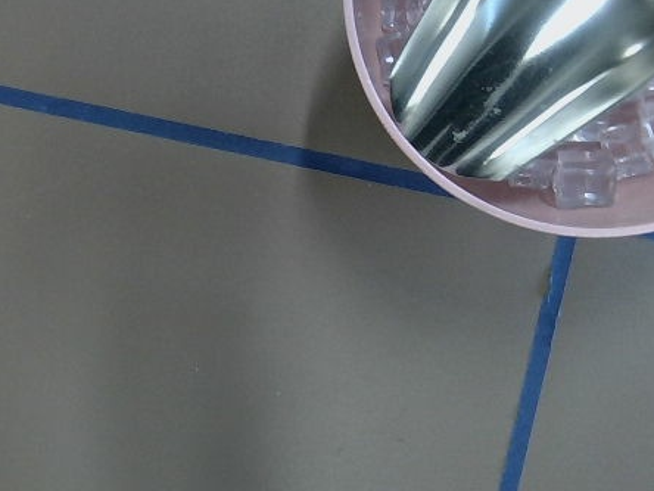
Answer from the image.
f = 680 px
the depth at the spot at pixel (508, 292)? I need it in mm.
375 millimeters.
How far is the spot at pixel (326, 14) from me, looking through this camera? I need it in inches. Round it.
It's 14 inches away.
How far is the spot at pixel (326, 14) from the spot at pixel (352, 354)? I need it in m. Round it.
0.18 meters or so.
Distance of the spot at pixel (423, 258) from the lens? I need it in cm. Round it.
Approximately 37 centimeters.
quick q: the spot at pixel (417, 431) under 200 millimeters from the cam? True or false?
False
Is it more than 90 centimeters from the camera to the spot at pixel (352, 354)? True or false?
False
